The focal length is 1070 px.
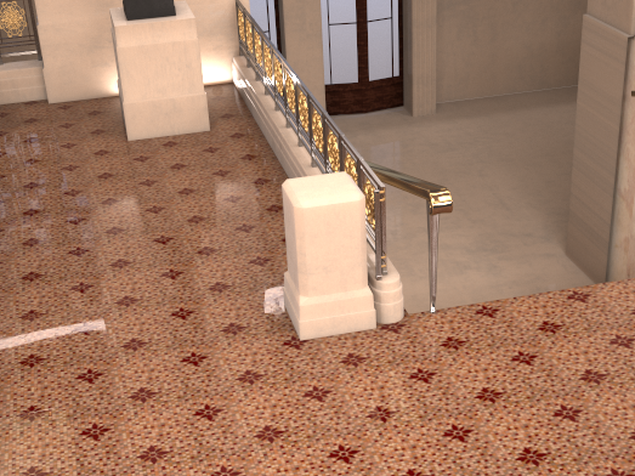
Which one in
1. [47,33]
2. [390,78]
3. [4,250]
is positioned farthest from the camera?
[390,78]

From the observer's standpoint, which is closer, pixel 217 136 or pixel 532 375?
pixel 532 375

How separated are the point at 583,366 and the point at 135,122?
484 centimetres

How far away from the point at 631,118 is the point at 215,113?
4636 millimetres

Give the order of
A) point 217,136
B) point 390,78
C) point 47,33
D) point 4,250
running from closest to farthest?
point 4,250
point 217,136
point 47,33
point 390,78

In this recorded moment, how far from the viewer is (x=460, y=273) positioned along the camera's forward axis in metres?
13.1

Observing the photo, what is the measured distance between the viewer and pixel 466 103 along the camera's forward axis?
62.2ft

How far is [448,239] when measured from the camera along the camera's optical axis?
45.9 feet

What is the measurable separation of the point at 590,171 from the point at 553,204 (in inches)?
95.4

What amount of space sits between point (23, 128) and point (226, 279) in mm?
3725

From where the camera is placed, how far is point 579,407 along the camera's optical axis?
5.23 m

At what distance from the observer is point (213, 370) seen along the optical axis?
18.7 feet

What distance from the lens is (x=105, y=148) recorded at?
897 cm

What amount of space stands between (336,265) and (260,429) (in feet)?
3.58

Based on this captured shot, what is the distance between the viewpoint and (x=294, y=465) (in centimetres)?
492

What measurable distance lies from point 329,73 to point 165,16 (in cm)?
957

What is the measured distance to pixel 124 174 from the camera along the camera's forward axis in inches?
332

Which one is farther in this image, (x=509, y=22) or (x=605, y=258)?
(x=509, y=22)

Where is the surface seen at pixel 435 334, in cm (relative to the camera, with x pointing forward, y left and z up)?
(595, -66, -54)

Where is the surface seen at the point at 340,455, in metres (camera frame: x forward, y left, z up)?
(4.97, -0.11, -1.03)

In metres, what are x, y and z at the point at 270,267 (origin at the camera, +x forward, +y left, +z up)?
(6.81, 0.30, -0.19)

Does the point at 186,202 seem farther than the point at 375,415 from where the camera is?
Yes

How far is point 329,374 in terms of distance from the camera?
562 centimetres
